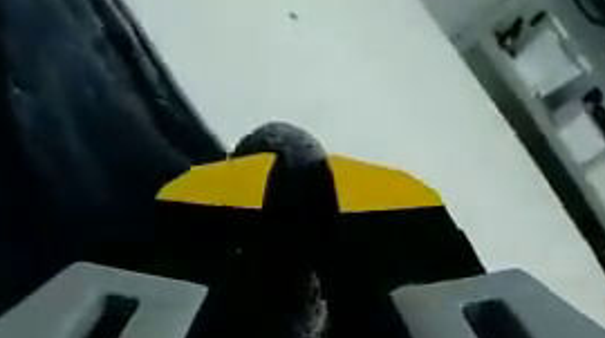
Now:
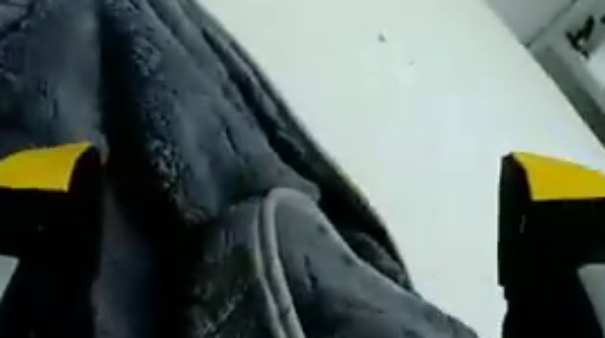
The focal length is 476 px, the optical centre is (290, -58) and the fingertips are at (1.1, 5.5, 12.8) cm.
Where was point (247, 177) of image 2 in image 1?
[115, 141]
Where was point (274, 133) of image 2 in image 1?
[152, 99]
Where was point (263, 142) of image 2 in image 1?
[139, 107]
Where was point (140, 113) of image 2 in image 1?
[2, 58]
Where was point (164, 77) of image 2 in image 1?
[30, 22]
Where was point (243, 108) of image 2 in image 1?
[119, 69]
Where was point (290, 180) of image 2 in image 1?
[165, 149]
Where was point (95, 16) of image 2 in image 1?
out of view
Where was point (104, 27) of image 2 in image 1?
out of view
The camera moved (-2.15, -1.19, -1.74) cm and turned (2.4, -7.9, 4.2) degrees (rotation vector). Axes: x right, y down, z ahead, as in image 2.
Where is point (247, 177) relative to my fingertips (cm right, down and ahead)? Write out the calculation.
Match in image 1: (115, 141)
Lens distortion: too large to triangulate
Depth by eye ≈ 18.3 cm
Right of the camera ≈ -1.8 cm
Down from the camera ≈ 10.0 cm
From the fingertips = (right, down, depth) - fingertips = (-1.8, 10.0, 18.3) - (1.1, 5.5, 12.8) = (-2.9, 4.5, 5.5) cm
Between the fingers? no
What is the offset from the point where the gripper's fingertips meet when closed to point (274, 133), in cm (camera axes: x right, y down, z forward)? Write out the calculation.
Match in image 1: (152, 99)
Lens distortion: too large to triangulate
Depth by eye ≈ 22.9 cm
Right of the camera ≈ -0.8 cm
Down from the camera ≈ 9.7 cm
From the fingertips = (right, down, depth) - fingertips = (-0.8, 9.7, 22.9) - (1.1, 5.5, 12.8) = (-1.9, 4.2, 10.1) cm
Between the fingers? no
